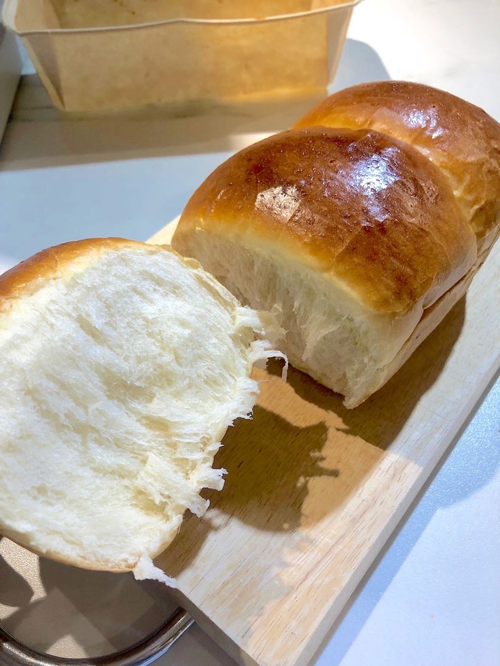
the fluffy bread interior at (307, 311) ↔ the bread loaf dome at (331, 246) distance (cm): 3
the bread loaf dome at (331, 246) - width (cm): 10
